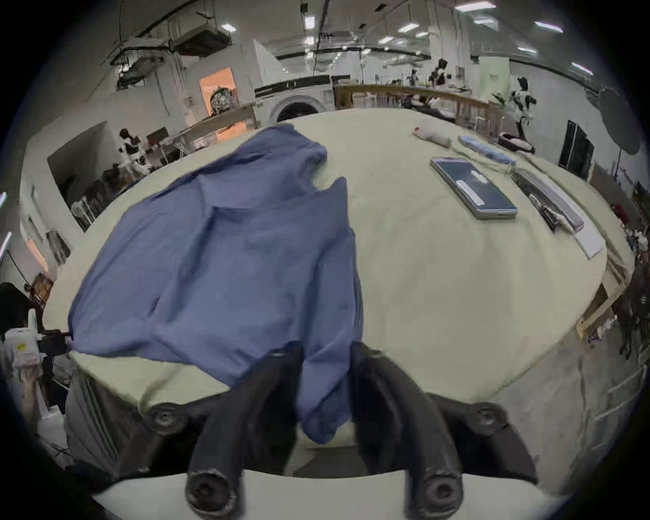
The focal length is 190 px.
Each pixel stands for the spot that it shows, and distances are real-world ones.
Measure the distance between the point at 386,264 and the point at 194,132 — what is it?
2004 millimetres

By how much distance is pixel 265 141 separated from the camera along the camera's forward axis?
1.212ft

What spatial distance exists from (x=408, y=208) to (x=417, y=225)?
2.9cm

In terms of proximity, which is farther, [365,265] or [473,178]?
[473,178]

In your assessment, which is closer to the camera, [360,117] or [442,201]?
[442,201]

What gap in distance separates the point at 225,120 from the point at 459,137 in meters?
1.720

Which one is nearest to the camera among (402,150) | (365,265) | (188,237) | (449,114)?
(365,265)

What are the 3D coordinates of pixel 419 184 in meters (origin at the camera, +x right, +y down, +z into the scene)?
(0.124, -0.099, 0.219)

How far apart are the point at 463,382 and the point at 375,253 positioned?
0.120 meters

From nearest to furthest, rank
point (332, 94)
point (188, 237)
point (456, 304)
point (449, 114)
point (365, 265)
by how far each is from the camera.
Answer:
point (456, 304) → point (365, 265) → point (188, 237) → point (332, 94) → point (449, 114)

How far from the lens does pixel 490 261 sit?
0.132 m

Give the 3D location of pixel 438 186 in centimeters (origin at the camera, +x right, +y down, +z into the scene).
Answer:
(15.1, -9.8, 21.4)

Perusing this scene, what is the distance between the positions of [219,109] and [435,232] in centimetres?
196.0

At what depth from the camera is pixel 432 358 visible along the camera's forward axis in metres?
0.099

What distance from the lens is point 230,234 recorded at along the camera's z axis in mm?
205

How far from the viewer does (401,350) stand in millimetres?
107

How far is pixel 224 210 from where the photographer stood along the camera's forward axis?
23.1cm

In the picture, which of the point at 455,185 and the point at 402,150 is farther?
the point at 402,150

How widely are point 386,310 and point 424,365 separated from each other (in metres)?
0.046

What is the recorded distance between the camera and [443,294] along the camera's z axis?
12.5cm

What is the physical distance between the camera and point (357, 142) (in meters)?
0.361

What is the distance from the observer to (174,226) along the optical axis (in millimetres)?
256

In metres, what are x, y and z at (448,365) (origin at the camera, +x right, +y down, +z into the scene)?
(0.079, 0.067, 0.094)
